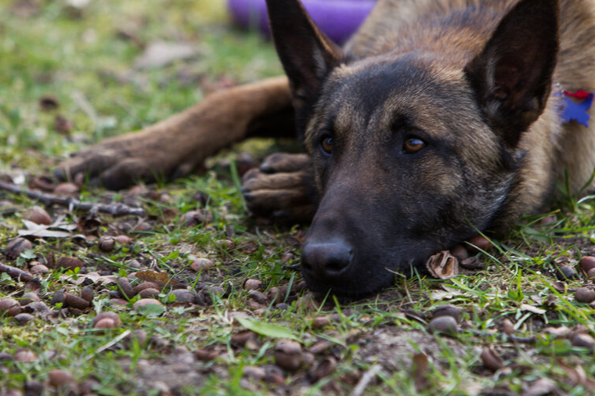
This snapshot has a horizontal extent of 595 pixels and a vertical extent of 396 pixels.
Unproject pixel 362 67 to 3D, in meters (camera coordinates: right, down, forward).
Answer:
(0.33, -0.66, 3.39)

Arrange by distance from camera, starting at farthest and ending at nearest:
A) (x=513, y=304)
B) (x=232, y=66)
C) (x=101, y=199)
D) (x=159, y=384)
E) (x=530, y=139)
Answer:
(x=232, y=66)
(x=101, y=199)
(x=530, y=139)
(x=513, y=304)
(x=159, y=384)

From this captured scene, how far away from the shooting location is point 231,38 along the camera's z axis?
23.8 feet

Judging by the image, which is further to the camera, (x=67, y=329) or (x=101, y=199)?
(x=101, y=199)

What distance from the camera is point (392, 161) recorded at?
9.82ft

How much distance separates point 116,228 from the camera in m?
3.58

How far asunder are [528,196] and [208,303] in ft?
5.54

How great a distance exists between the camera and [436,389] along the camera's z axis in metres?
2.17

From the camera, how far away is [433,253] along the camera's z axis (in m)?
3.08

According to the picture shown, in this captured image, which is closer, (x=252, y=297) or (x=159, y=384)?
(x=159, y=384)

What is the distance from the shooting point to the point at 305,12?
344cm

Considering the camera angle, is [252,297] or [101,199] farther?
[101,199]

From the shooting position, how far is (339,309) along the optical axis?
105 inches

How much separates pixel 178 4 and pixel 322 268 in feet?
20.5

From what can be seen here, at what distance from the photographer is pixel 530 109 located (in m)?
3.10

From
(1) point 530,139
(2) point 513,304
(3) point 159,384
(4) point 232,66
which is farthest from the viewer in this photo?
(4) point 232,66

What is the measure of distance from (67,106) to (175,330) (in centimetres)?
332

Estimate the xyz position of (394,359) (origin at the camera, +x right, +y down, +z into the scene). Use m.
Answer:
(0.34, 0.56, 2.32)

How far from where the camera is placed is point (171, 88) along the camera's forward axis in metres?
5.74

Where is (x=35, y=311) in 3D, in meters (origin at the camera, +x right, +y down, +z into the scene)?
(-1.07, 0.46, 2.71)

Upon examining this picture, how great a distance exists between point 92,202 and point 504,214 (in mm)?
2271

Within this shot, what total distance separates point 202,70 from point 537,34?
393 cm

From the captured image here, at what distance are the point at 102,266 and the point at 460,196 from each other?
5.67ft
